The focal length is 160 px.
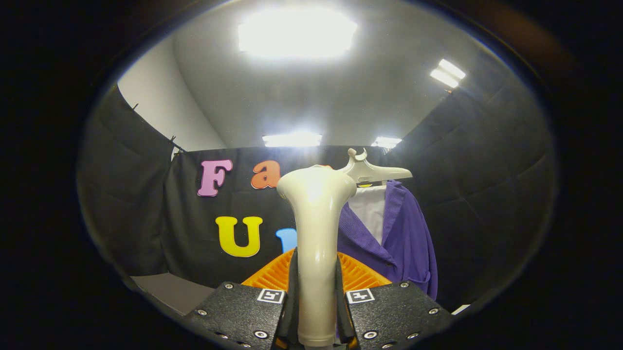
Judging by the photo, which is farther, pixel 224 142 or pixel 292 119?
pixel 224 142

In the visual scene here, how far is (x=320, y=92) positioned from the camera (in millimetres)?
1891

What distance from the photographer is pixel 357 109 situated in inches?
91.36

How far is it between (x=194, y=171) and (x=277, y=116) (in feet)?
5.953

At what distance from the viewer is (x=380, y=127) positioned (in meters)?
2.897

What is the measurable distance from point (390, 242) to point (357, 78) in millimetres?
2162

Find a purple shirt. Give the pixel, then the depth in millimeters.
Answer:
(399, 238), 372 millimeters

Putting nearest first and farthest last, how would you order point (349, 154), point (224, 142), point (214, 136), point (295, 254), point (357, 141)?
point (295, 254) → point (349, 154) → point (214, 136) → point (224, 142) → point (357, 141)

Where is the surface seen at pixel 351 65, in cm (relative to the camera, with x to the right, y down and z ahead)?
(42.1, -159.3, 138.2)

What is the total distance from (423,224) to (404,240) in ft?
0.308

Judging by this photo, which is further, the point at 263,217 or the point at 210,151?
the point at 210,151

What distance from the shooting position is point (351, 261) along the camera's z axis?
0.108 metres

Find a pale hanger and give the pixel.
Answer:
[372, 171]

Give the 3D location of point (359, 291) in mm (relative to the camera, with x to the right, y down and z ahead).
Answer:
(22, 66, 61)

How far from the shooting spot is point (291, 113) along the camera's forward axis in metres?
2.311

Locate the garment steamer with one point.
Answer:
[316, 214]

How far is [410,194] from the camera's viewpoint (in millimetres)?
441

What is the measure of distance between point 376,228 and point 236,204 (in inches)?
34.37

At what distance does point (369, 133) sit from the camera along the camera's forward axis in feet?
10.290

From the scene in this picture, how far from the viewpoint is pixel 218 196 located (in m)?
0.925
